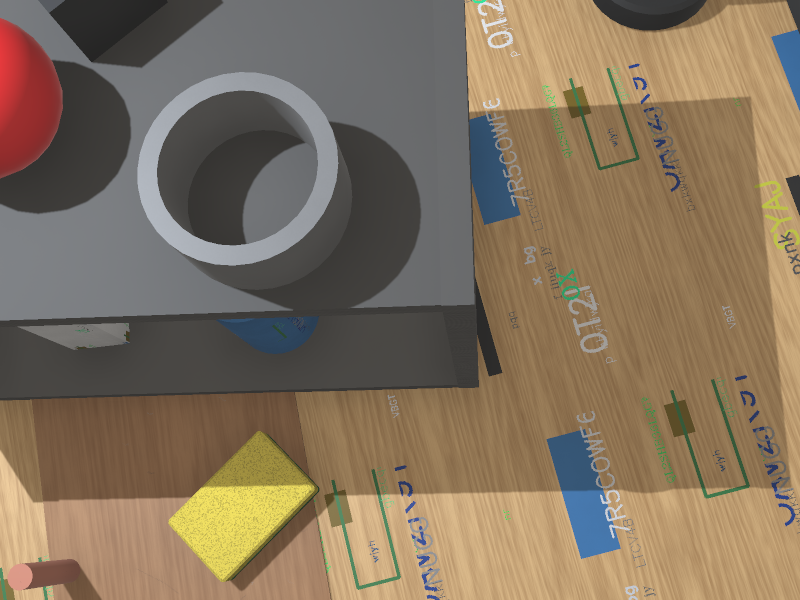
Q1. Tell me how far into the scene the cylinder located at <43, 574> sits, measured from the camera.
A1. ~70.3 cm.

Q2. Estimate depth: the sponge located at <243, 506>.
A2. ~74.0 cm.

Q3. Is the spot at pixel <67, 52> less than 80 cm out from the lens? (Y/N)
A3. Y.

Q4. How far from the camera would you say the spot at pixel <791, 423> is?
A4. ~74.6 cm.

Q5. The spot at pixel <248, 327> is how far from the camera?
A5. ~66.6 cm.

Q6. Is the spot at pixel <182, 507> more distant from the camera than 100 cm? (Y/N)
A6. N.

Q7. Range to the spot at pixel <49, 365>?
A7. ~79.1 cm.

